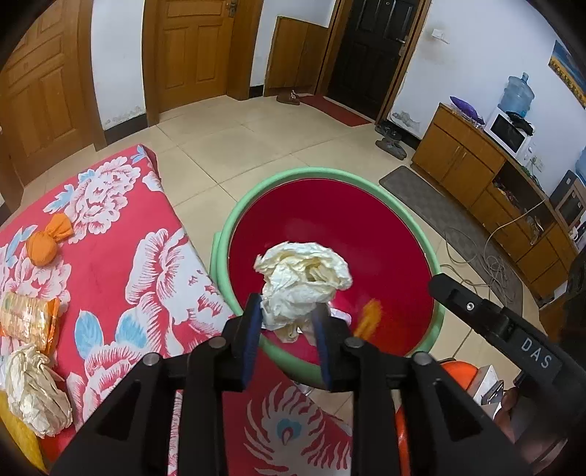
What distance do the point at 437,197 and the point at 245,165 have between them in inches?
51.18

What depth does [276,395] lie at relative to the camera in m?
0.115

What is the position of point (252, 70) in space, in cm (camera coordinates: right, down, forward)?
(-34.1, -157.5, 160.5)

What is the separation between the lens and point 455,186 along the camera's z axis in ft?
4.117

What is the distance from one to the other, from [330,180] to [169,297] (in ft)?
0.742

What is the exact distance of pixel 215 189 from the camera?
39.63 inches

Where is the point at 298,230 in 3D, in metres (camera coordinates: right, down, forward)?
(0.012, -0.016, 0.314)

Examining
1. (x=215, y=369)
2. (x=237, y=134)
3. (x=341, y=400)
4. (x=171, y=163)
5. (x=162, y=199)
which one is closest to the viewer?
(x=215, y=369)

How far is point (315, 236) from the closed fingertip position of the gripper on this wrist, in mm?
207

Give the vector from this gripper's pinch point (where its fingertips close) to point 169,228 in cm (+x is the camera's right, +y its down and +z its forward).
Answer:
(-10.5, -4.7, 4.5)

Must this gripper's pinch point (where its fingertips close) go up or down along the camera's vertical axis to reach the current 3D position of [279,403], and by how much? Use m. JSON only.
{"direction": "down", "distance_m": 0.064}

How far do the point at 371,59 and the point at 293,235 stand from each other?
2.468 meters

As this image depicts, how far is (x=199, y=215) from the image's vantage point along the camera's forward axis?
0.898 meters

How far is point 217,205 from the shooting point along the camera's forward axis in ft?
3.104

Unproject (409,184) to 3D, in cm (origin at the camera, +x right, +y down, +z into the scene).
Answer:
(81.3, -39.2, 134.1)

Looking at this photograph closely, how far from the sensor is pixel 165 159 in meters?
1.089

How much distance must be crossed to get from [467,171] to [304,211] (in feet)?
4.968

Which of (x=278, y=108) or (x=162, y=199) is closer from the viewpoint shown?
(x=162, y=199)

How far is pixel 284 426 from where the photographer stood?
0.339 feet

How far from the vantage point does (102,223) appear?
6.42 inches

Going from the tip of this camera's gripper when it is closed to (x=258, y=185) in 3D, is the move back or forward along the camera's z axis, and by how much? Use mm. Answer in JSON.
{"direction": "forward", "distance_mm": 111}

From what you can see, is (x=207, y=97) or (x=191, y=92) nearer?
(x=191, y=92)

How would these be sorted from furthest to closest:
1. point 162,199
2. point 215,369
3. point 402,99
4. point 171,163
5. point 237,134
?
point 402,99 > point 237,134 > point 171,163 > point 162,199 > point 215,369

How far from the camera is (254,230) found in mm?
253

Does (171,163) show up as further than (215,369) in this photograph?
Yes

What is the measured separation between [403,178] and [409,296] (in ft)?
4.516

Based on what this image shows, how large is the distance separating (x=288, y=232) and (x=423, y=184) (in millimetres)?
1510
